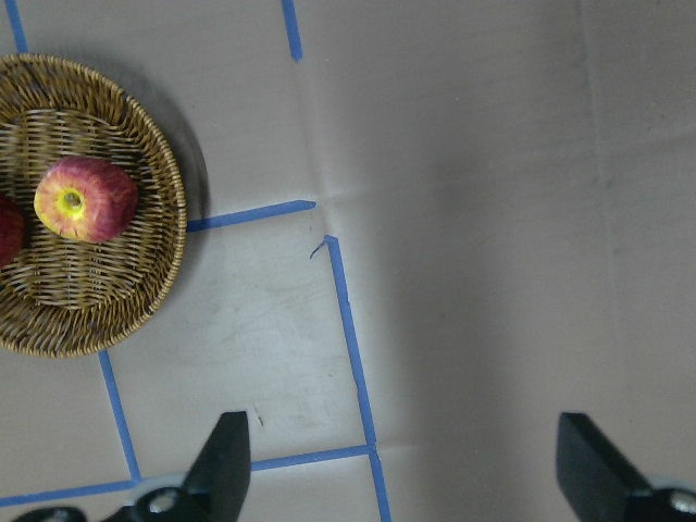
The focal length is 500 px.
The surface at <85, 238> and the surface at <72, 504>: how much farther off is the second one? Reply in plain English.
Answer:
The camera's distance to the surface at <72, 504> is greater than its distance to the surface at <85, 238> by 0.083 m.
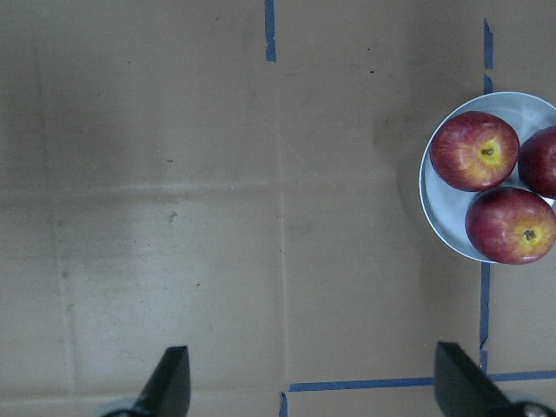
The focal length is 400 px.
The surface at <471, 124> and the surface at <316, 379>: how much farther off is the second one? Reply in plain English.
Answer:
The camera's distance to the surface at <316, 379> is greater than its distance to the surface at <471, 124> by 0.086 m.
